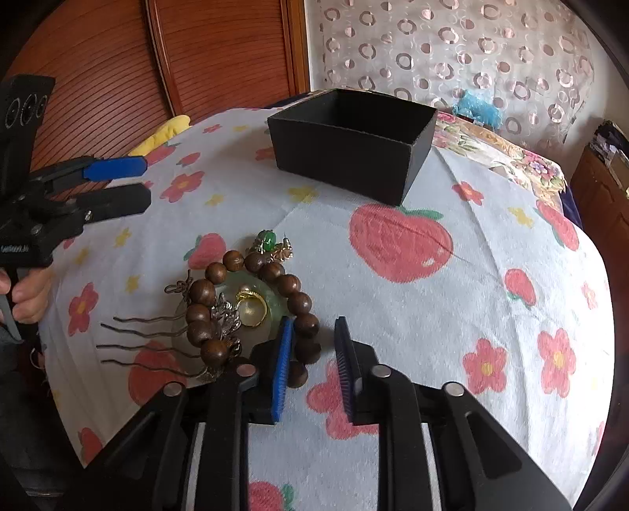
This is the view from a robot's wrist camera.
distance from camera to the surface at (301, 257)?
Looks like 0.160 m.
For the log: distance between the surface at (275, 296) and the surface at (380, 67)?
2.144 m
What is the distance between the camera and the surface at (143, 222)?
Somewhere near 0.201 m.
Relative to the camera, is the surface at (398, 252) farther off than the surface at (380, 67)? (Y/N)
N.
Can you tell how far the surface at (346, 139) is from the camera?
The camera is 0.160 m from the surface at (346, 139).
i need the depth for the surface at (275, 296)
Its depth is about 0.140 m.
